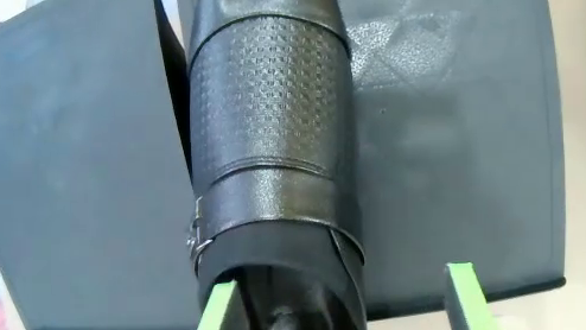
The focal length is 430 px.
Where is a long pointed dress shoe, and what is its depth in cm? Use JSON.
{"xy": [273, 154], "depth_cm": 16.7}
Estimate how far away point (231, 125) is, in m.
0.176
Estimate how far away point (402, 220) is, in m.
0.249
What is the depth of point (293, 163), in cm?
16.7
